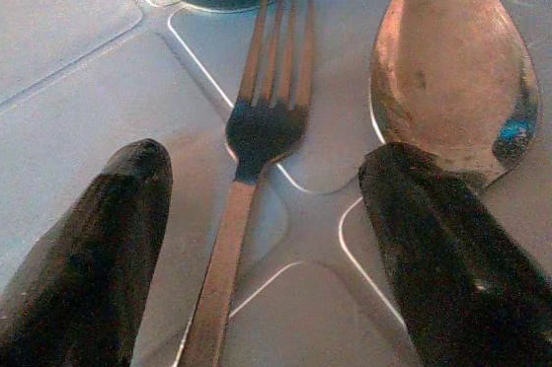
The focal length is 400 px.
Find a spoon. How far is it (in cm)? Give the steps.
Location: (453, 72)
Endpoints: (378, 30), (538, 114)
Apparent size = √((538 - 378)² + (114 - 30)²) = 181 px
True size ≈ 4.5 cm
Distance from the camera = focal length × true size / apparent size = 400 × 4.5 / 181 = 9.9 cm
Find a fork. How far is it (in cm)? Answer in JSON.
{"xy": [251, 190], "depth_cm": 10.2}
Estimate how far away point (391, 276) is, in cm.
8.8
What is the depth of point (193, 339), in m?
0.081
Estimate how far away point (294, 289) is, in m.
0.088
